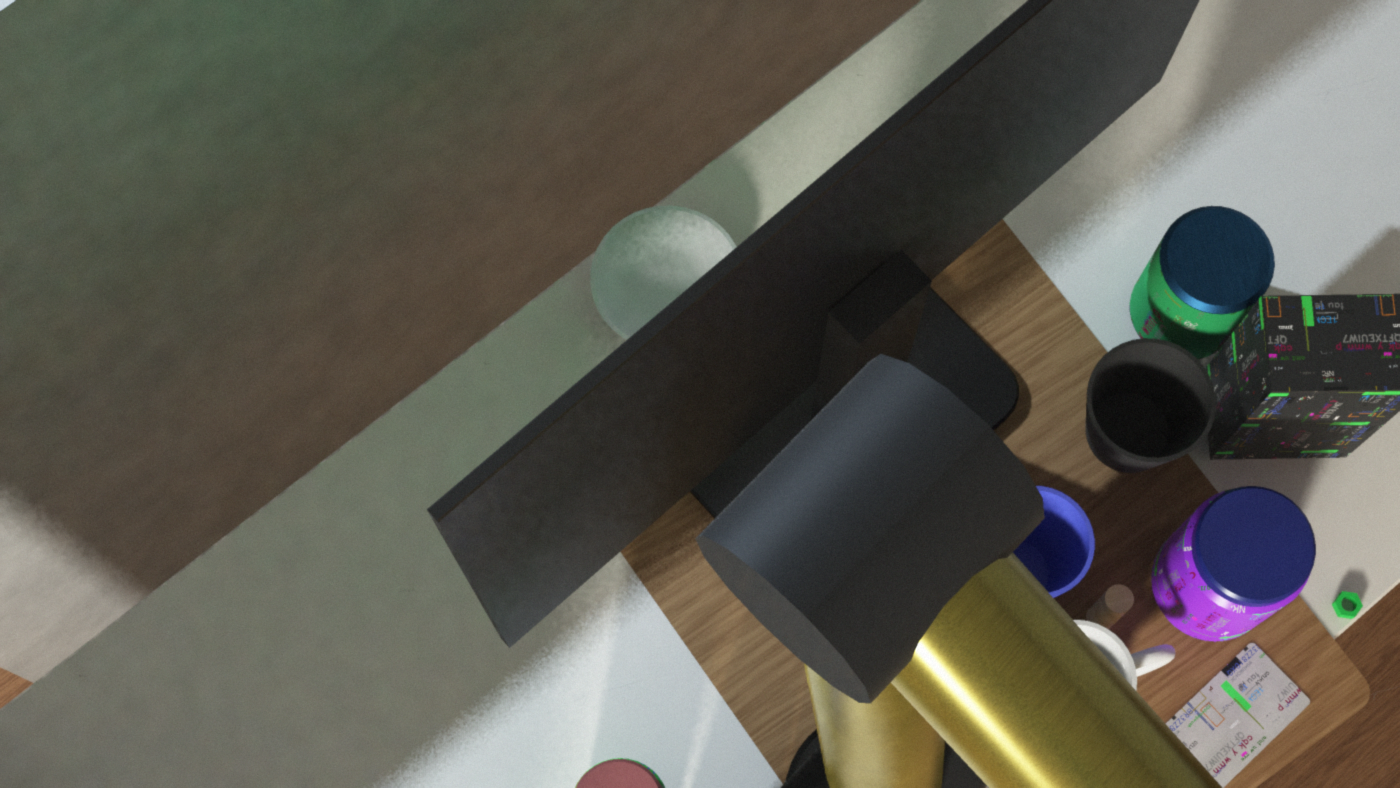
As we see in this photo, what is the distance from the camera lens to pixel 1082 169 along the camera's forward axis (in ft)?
4.86

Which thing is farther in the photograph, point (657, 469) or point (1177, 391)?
point (1177, 391)

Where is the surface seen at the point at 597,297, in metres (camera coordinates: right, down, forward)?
(-0.070, -0.066, 1.428)

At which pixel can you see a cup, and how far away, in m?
(1147, 405), 1.429 m

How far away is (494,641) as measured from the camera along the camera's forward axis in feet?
4.56

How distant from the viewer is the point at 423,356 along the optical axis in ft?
6.49

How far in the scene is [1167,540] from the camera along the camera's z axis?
1.38 meters

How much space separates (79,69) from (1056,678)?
71.4 cm

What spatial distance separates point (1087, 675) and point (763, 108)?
4.494ft

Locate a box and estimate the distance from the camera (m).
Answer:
[1306,377], 1.269 m

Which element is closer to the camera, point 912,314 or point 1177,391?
point 912,314

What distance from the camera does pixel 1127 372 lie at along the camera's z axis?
1.40m

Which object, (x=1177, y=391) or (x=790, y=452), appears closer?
(x=790, y=452)

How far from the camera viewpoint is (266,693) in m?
1.38

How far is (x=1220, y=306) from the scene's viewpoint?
4.390 feet

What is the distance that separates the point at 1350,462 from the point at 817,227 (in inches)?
22.94

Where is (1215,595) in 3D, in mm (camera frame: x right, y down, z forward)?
(316, 124, 1287)

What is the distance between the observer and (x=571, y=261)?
2052mm
